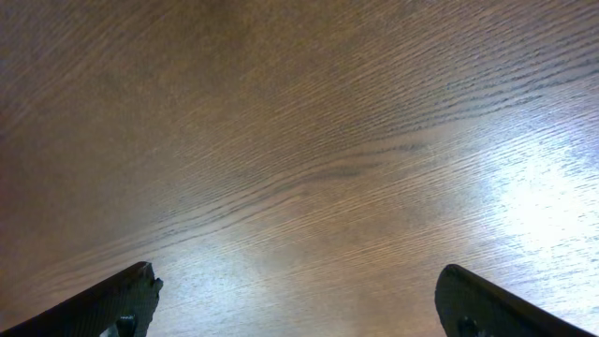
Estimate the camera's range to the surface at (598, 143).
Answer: around 20.0 centimetres
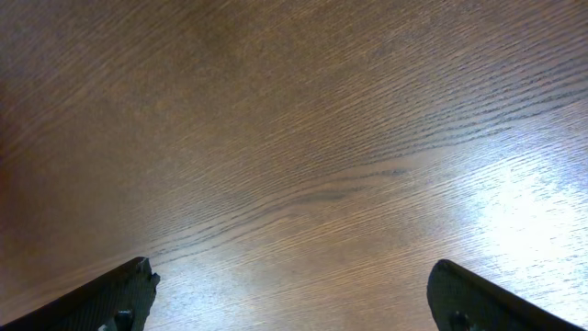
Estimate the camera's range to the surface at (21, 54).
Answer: around 25.1 centimetres
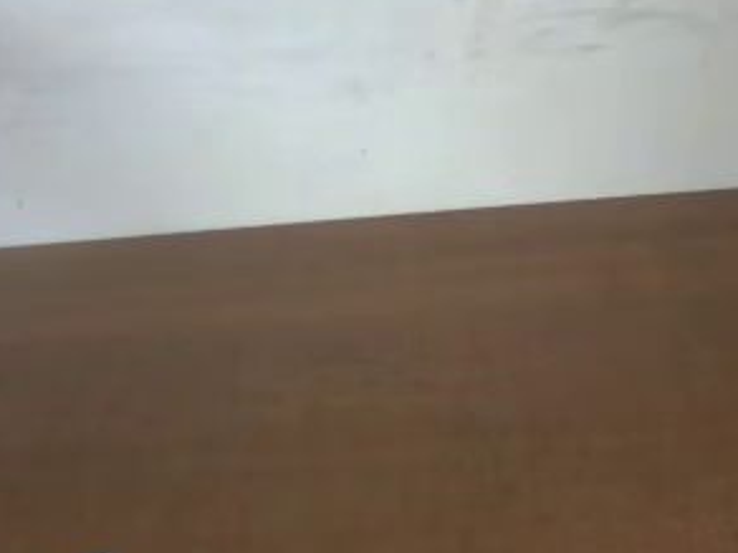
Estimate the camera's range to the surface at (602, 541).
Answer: around 31.2 centimetres
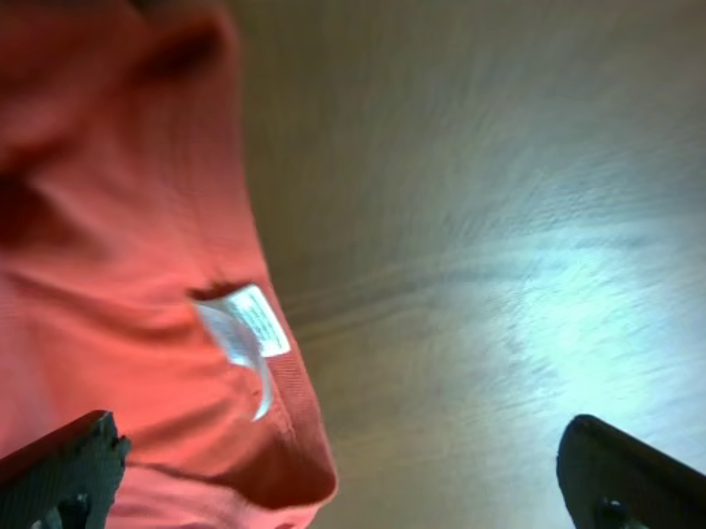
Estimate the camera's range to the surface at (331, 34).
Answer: around 16.7 centimetres
